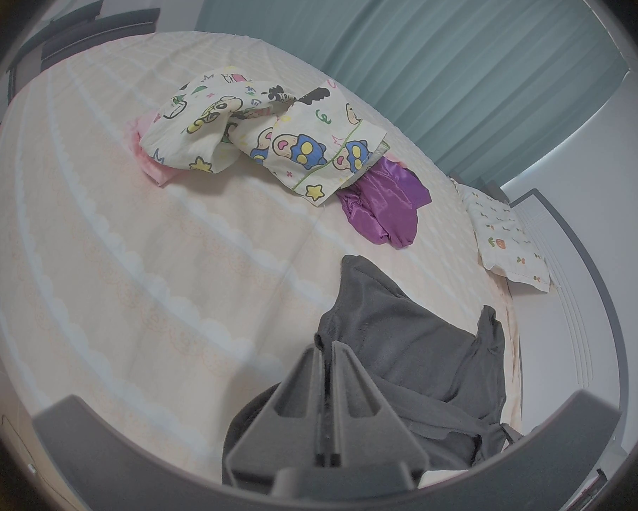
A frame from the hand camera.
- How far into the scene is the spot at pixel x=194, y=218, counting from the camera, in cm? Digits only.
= 15.0
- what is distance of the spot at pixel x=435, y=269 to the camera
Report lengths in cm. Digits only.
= 32.1
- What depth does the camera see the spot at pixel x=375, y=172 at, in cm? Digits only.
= 25.3
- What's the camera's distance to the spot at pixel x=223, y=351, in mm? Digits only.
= 121
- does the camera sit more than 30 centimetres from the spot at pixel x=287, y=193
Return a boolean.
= False
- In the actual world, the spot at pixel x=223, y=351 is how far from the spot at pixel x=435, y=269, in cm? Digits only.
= 36.4
